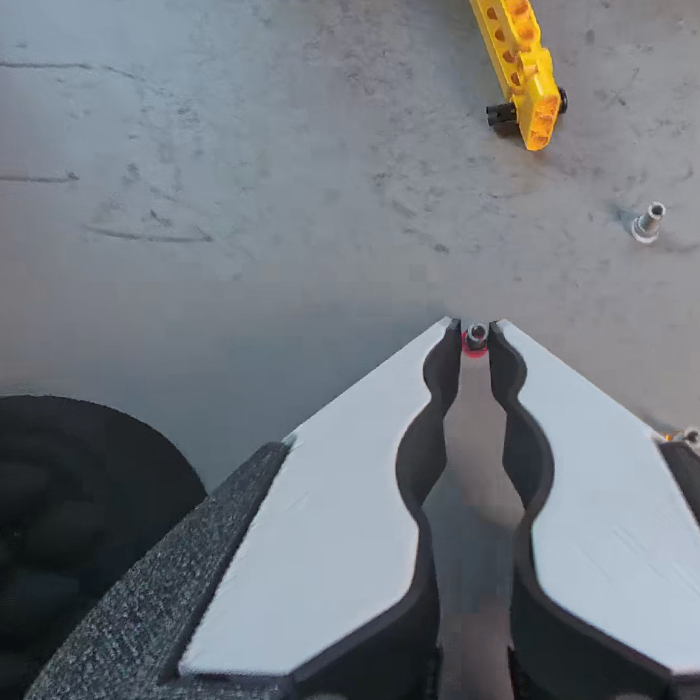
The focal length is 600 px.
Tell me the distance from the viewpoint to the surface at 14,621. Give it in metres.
Its depth is about 0.136 m.
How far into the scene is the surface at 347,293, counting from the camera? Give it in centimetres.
The surface at 347,293 sits about 17.0 cm away.
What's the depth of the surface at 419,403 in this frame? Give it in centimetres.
Maybe 10.3 cm.
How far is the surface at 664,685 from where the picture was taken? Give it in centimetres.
The surface at 664,685 sits about 5.4 cm away.
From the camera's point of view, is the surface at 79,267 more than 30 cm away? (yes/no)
no
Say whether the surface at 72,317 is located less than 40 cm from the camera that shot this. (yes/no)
yes
